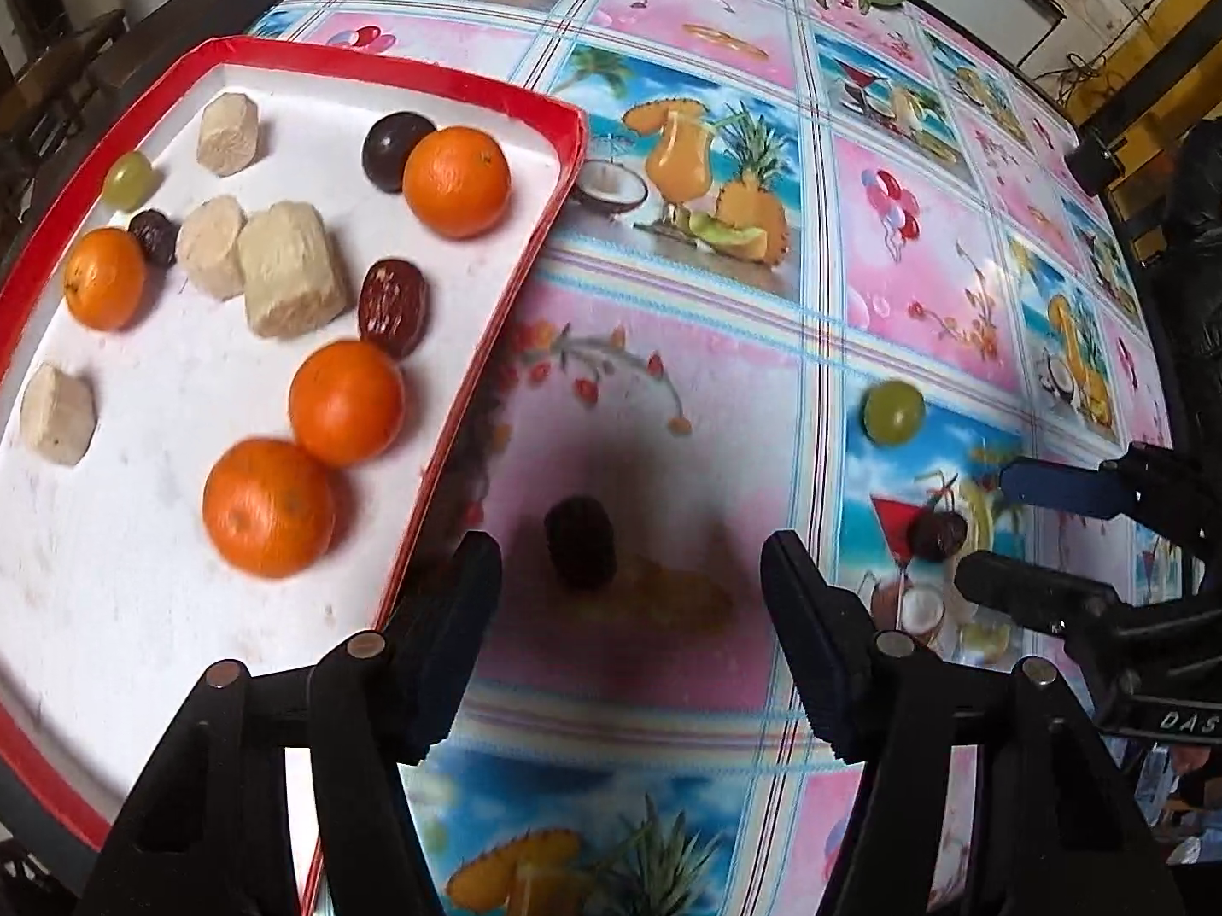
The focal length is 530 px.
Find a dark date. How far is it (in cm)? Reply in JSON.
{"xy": [581, 541], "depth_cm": 13.7}
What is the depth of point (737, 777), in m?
0.135
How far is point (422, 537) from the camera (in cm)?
13.9
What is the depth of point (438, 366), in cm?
15.3
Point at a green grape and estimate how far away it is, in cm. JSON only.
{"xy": [893, 410], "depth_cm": 17.5}
